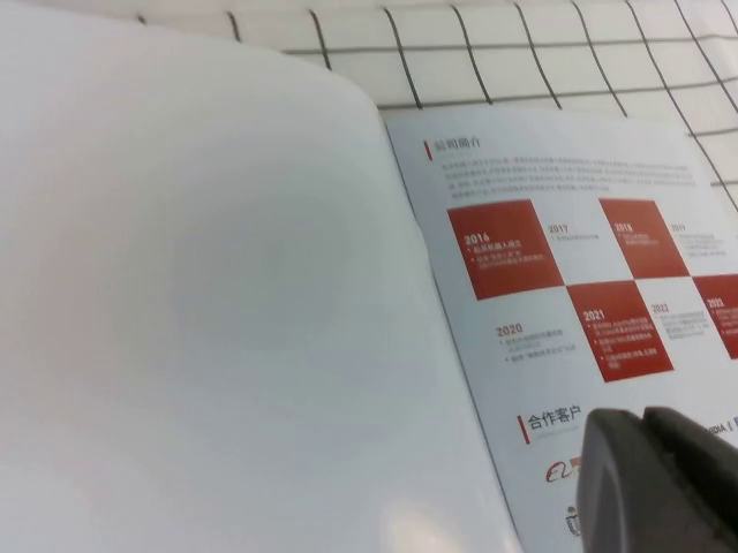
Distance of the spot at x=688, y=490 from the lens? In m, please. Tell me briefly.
Depth: 0.085 m.
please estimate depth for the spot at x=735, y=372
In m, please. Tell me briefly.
Somewhere near 0.376 m.
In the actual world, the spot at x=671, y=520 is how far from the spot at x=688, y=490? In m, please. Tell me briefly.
0.008 m
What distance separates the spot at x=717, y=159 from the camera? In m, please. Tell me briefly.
Somewhere near 0.486 m.
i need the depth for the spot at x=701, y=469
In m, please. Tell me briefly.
The camera is 0.091 m from the spot at x=701, y=469.
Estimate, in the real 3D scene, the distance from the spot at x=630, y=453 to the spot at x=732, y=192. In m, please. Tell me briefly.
That's roughly 0.442 m.
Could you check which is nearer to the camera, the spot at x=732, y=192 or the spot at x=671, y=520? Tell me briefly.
I'd say the spot at x=671, y=520.
